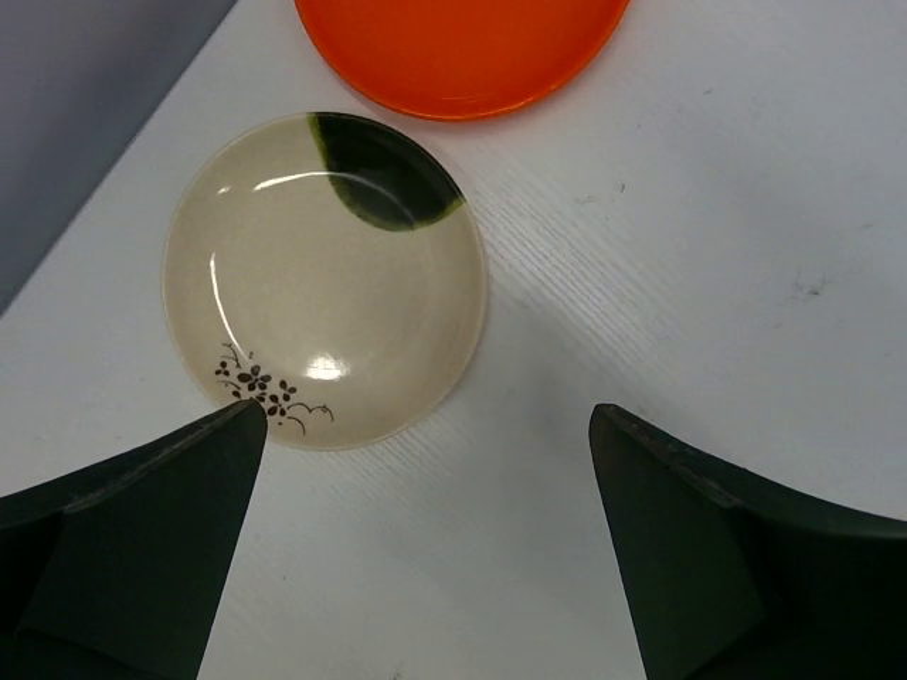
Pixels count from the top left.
Does shifting the gripper rightward move it toward the cream plate located at (326, 276)?
Answer:
no
Using the bright orange round plate located at (440, 60) as the origin, is the cream plate located at (326, 276) up or down along the image's vertical axis?
Answer:
down
If the gripper moves 110 mm straight forward, do its fingertips undershoot the position level with the bright orange round plate located at (440, 60)?
Answer:
yes
